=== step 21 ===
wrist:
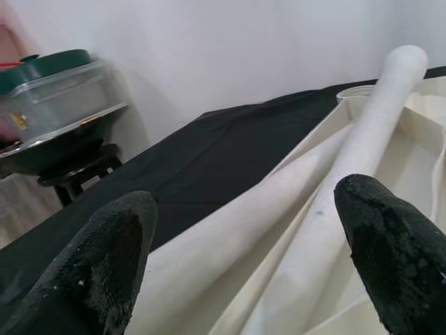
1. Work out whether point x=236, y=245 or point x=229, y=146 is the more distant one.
Point x=229, y=146, I'd say.
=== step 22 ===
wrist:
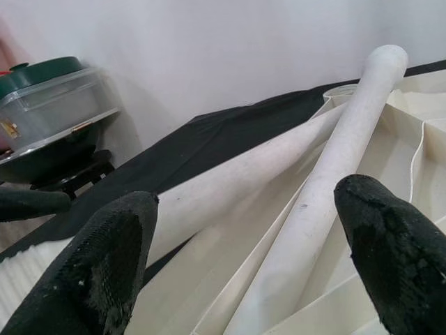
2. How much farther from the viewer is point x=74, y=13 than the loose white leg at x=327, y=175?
Looks like 0.581 meters.
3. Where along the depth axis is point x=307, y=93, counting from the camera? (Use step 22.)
Approximately 0.552 meters.
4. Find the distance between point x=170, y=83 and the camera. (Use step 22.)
Point x=170, y=83 sits about 0.764 meters away.
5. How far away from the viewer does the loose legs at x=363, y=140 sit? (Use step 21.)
0.234 meters or so.
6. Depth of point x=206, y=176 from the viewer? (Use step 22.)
It's roughly 0.260 meters from the lens.
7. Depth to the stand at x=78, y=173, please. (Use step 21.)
It's 0.892 meters away.
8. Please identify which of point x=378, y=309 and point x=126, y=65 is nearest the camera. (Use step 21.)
Closer: point x=378, y=309
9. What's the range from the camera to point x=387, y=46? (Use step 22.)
Maybe 0.326 meters.
